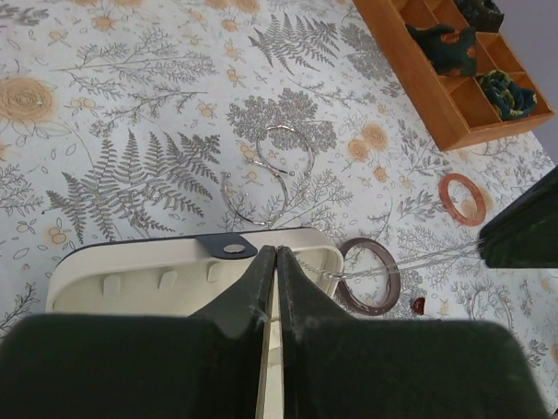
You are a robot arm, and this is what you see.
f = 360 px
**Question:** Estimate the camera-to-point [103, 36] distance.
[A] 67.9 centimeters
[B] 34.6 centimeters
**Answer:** [B]

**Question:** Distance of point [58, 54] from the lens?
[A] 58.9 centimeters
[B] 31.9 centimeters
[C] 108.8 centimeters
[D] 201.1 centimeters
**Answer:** [B]

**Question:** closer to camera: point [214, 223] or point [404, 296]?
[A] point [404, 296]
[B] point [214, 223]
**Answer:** [B]

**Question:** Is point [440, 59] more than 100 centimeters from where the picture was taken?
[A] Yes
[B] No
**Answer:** [B]

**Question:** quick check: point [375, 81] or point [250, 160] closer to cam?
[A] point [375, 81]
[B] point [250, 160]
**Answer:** [B]

